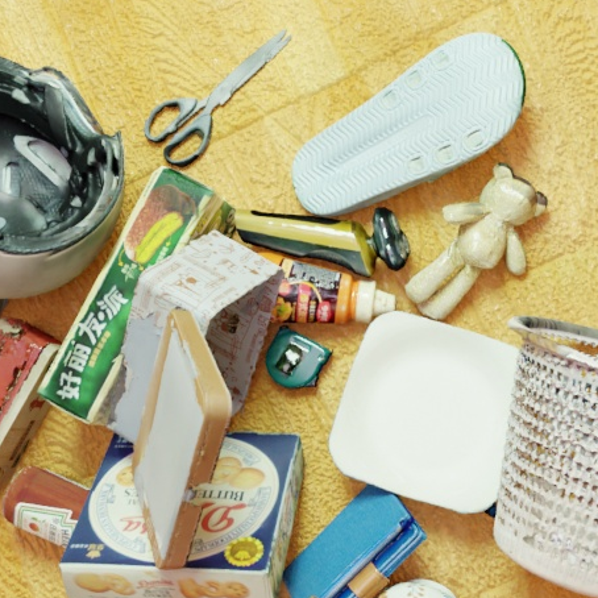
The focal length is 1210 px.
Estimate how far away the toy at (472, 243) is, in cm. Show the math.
Endpoints: (410, 300), (543, 194)
Actual size ~ 15.7 cm
Size in pixels = sqrt((543 - 410)**2 + (300 - 194)**2) = 170 px
Depth = focal length * actual size / size in pixels = 1210 * 15.7 / 170 = 111.7 cm
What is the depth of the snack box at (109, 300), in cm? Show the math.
Endpoints: (202, 184), (73, 416)
Actual size ~ 24.9 cm
Size in pixels = sqrt((202 - 73)**2 + (416 - 184)**2) = 265 px
Depth = focal length * actual size / size in pixels = 1210 * 24.9 / 265 = 113.7 cm
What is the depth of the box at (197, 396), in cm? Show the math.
Endpoints: (252, 250), (156, 563)
Actual size ~ 27.7 cm
Size in pixels = sqrt((252 - 156)**2 + (563 - 250)**2) = 327 px
Depth = focal length * actual size / size in pixels = 1210 * 27.7 / 327 = 102.5 cm
